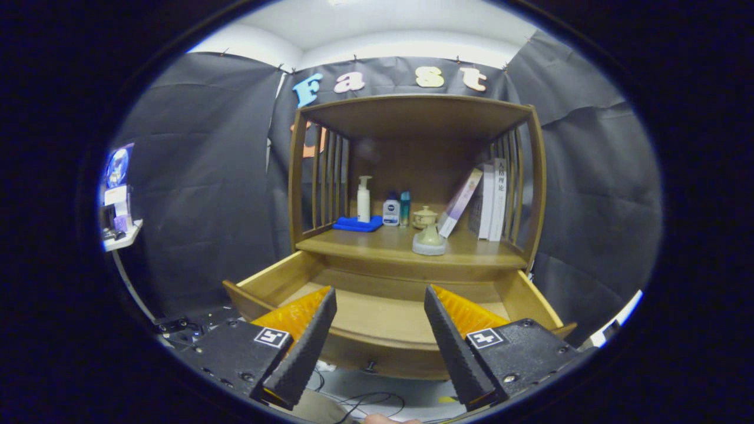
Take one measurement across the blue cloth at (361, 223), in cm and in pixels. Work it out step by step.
Actual span: about 16.3 cm
Edges: (333, 225), (381, 223)
Apparent span = sqrt((381 - 333)^2 + (225 - 223)^2) = 48 px
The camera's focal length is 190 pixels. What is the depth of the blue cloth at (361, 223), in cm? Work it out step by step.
Distance = focal length * actual span / apparent span = 190 * 16.3 / 48 = 64.5 cm
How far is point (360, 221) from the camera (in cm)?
60.2
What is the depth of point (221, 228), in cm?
80.3
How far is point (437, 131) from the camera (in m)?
0.524
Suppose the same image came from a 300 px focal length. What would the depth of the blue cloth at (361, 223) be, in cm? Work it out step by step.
Distance = focal length * actual span / apparent span = 300 * 16.3 / 48 = 101.9 cm
